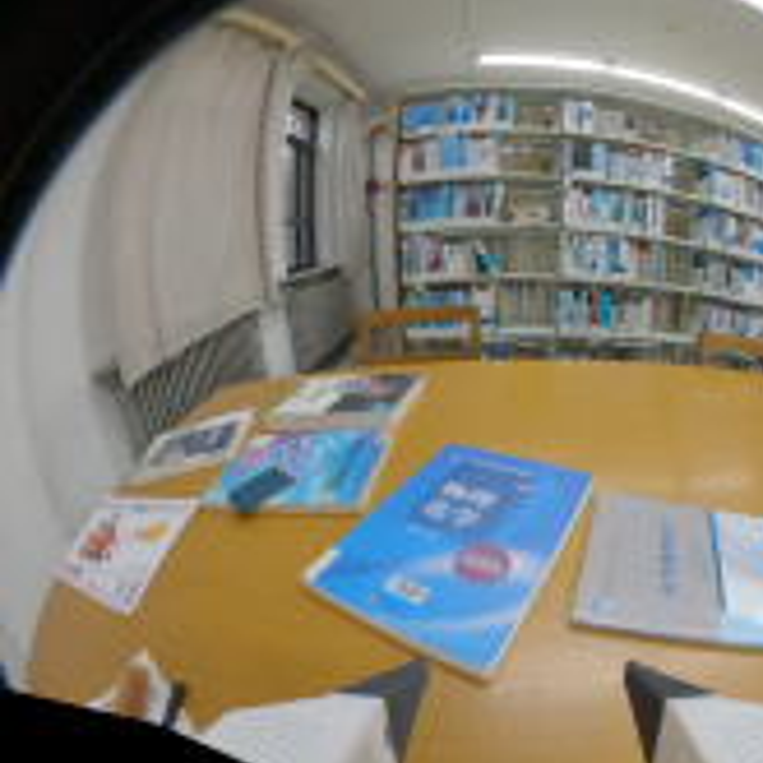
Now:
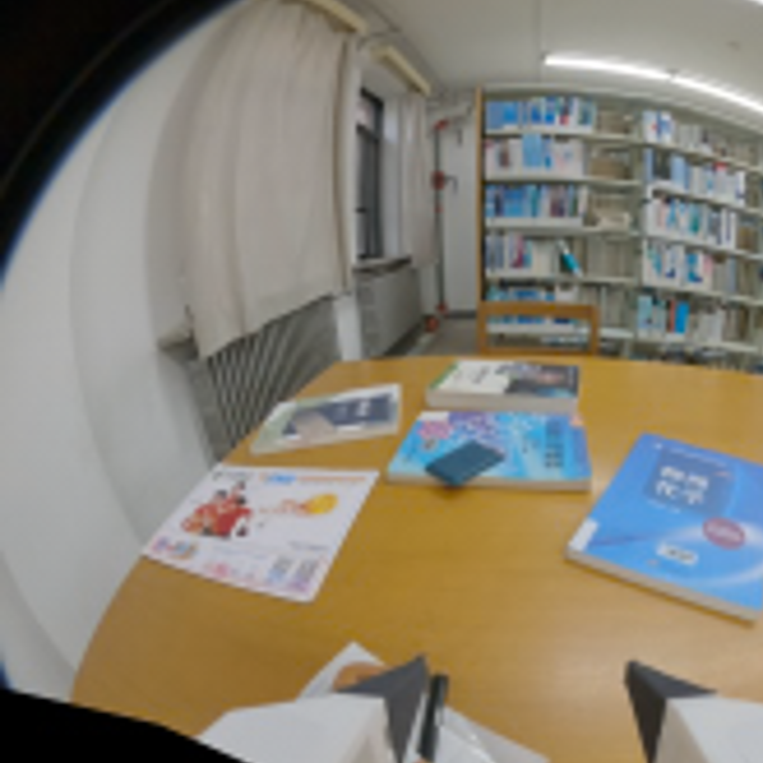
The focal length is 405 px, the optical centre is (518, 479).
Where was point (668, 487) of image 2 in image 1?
[439, 507]
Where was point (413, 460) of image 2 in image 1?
[224, 487]
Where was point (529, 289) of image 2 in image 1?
[447, 292]
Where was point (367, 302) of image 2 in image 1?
[296, 316]
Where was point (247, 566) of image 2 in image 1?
[105, 584]
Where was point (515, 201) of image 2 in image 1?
[430, 203]
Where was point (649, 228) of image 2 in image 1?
[568, 221]
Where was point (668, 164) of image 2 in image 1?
[589, 153]
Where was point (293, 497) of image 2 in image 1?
[142, 525]
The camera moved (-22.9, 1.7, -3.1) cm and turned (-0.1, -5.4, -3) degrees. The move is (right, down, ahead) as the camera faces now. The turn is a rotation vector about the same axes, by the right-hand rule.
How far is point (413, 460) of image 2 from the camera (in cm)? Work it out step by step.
Same point in image 1: (224, 487)
Lens distortion: too large to triangulate
Depth by eye ≈ 52.5 cm
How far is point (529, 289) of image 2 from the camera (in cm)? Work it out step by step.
Same point in image 1: (447, 292)
Lens distortion: too large to triangulate
Depth by eye ≈ 231.0 cm
